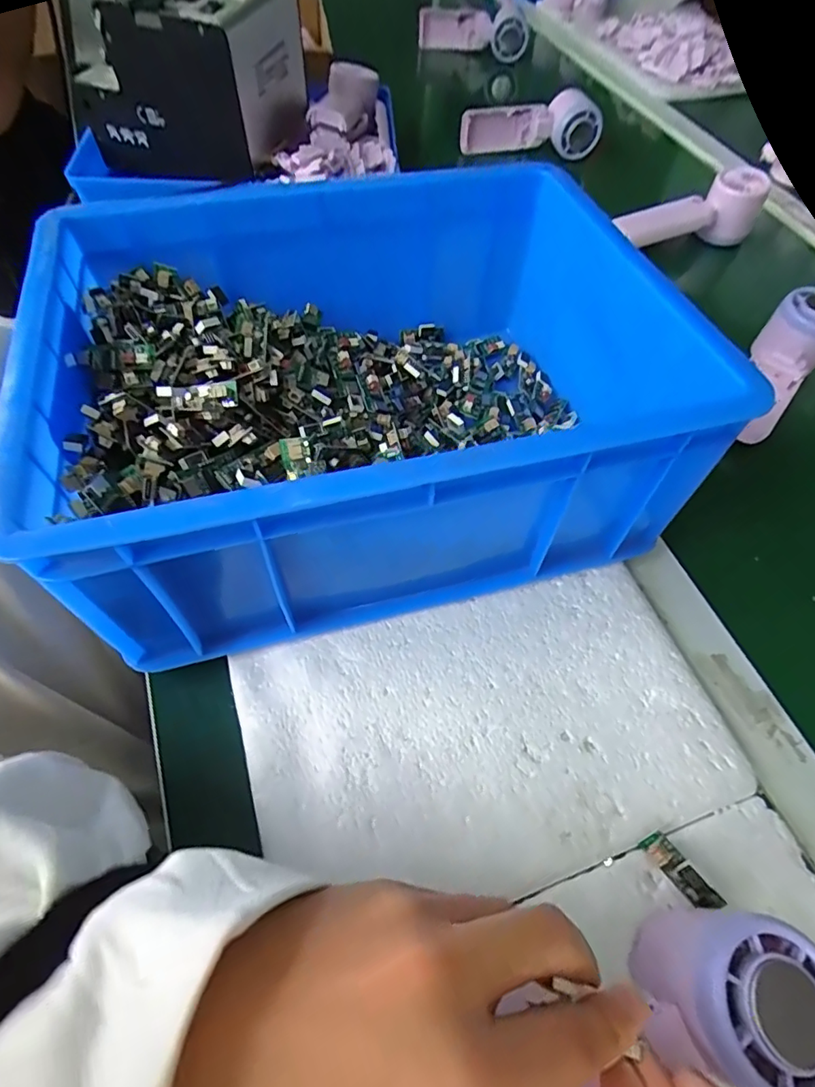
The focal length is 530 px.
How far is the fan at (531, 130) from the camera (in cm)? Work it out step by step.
Edge pixels: (460, 124), (603, 124)
True span ≈ 17.2 cm
Apparent span = 603 - 460 = 143 px
Distance = focal length × true span / apparent span = 530 × 17.2 / 143 = 63.7 cm
